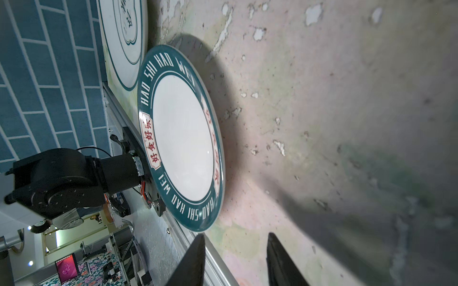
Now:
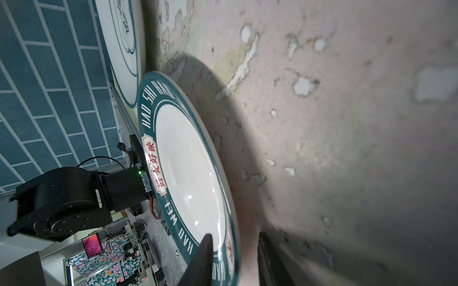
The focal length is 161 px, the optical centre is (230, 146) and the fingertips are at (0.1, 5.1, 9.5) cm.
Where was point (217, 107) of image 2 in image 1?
[206, 68]
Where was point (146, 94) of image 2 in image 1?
[147, 71]
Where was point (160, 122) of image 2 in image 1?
[158, 97]
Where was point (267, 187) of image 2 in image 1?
[242, 115]
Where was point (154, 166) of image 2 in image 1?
[149, 143]
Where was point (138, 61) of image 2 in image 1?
[142, 46]
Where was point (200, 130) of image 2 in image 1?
[200, 84]
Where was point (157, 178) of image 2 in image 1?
[152, 153]
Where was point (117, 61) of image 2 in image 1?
[117, 54]
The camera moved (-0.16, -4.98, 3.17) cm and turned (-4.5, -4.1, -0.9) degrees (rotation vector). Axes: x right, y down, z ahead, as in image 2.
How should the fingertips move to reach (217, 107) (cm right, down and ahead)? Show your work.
Match in image 1: (206, 68)
Lens distortion: small
Corrected for the turn = (206, 68) rotated by (4.5, 4.1, 0.9) degrees = (218, 52)
Shift in y = 52 - 107 = -55 px
Pixels from centre = 52 - 146 = -94 px
Depth = (focal length * move down - pixels from centre * move ahead) / shift = (161 * (-4.98) - (-94) * 3.17) / (-55) = (-801.78 - (-297.98)) / (-55) = -503.8 / (-55) = 9.2 cm
Right of the camera = (x - centre x) * depth / focal length = (217 - 230) * 9.2 / 161 = -0.7 cm
Down from the camera = (y - centre y) * depth / focal length = (107 - 146) * 9.2 / 161 = -2.2 cm
Offset = (right, down, depth) - fingertips = (-0.7, -2.2, 9.2) - (0.1, 5.1, 9.5) = (-0.8, -7.3, -0.3) cm
Is that point where the fingertips would close? no
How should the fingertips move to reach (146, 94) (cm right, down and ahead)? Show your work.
Match in image 1: (147, 71)
Lens distortion: small
Corrected for the turn = (147, 71) rotated by (4.5, 4.1, 0.9) degrees = (159, 57)
Shift in y = 57 - 94 = -37 px
Pixels from centre = 57 - 146 = -89 px
Depth = (focal length * move down - pixels from centre * move ahead) / shift = (161 * (-4.98) - (-89) * 3.17) / (-37) = (-801.78 - (-282.13)) / (-37) = -519.65 / (-37) = 14.0 cm
Right of the camera ~ -7.3 cm
Down from the camera ~ -4.3 cm
Offset = (right, down, depth) - fingertips = (-7.3, -4.3, 14.0) - (0.1, 5.1, 9.5) = (-7.4, -9.4, 4.5) cm
Is that point where the fingertips would close? no
